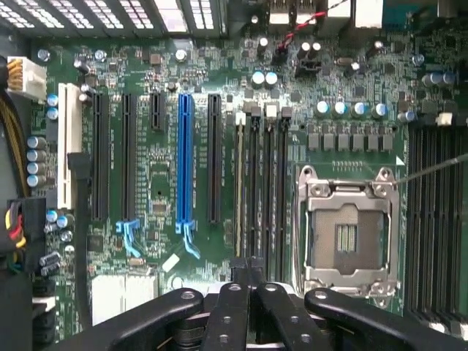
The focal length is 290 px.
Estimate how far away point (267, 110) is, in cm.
18.8
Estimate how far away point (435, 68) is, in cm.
20.6
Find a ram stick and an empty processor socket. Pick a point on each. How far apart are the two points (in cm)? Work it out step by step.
Ram stick: pixel (239, 183), depth ≈ 20.6 cm
Empty processor socket: pixel (347, 235), depth ≈ 20.6 cm
Offset in the image plane ≈ 8.6 cm
Depth offset = 20.6 - 20.6 = 0.0 cm
Distance = √(offset in the image plane² + depth offset²) = √(8.6² + 0.0²) = 8.6 cm
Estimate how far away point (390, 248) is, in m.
0.20
